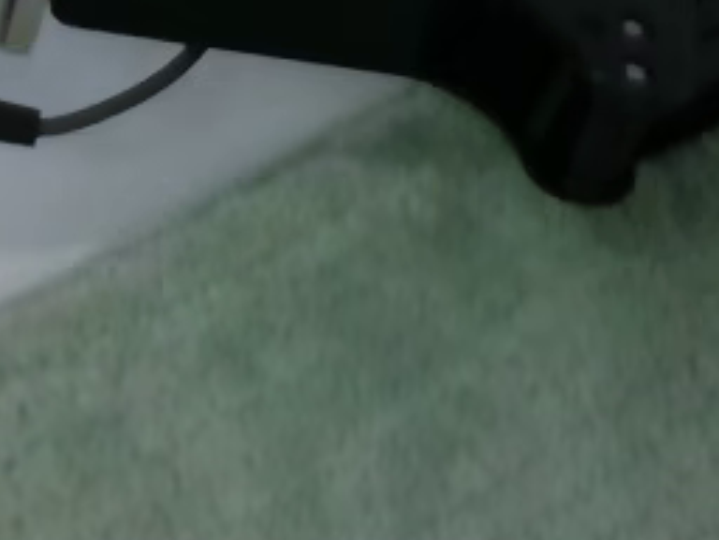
Could you check if the surface at (x=675, y=282) is closer to the camera than 70 centimeters? (Y/N)
Answer:
Y
Could you check if the surface at (x=254, y=237) is closer to the camera than 10 centimeters? (Y/N)
Answer:
N
Could you check if the surface at (x=554, y=175) is closer to the camera than 69 centimeters? (Y/N)
Answer:
Y
Could you check if the surface at (x=546, y=448) is closer to the camera than 20 centimeters? (Y/N)
Answer:
N
